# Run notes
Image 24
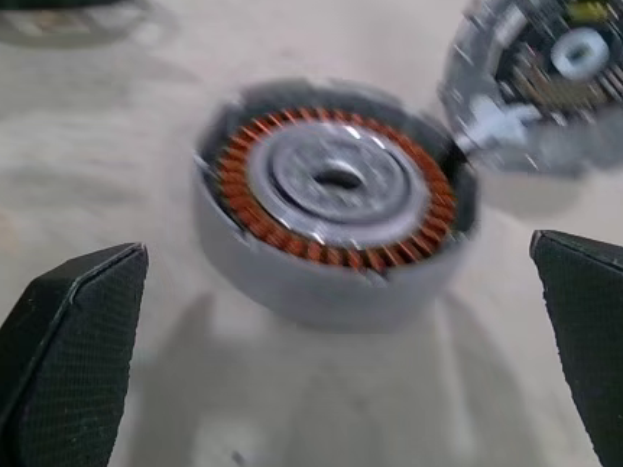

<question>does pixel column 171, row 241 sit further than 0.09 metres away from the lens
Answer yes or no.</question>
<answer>yes</answer>
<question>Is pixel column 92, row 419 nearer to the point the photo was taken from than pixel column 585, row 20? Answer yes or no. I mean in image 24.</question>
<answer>yes</answer>
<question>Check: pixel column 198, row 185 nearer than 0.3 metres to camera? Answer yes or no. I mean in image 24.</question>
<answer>yes</answer>
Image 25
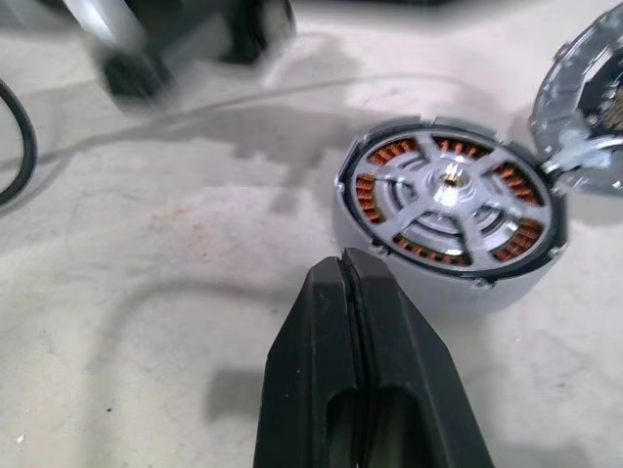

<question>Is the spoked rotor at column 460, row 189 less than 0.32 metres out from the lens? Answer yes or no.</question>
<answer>yes</answer>
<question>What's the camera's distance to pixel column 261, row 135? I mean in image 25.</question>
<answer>0.209 metres</answer>
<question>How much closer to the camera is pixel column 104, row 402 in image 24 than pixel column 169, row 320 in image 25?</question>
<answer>0.064 metres</answer>
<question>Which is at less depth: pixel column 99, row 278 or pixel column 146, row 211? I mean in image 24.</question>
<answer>pixel column 99, row 278</answer>
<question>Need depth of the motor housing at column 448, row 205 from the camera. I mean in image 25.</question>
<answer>0.147 metres</answer>
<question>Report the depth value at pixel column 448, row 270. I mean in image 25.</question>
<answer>0.131 metres</answer>
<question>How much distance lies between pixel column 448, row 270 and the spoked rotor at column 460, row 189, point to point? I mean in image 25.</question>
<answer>0.038 metres</answer>
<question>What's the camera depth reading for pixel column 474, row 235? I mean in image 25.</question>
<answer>0.140 metres</answer>
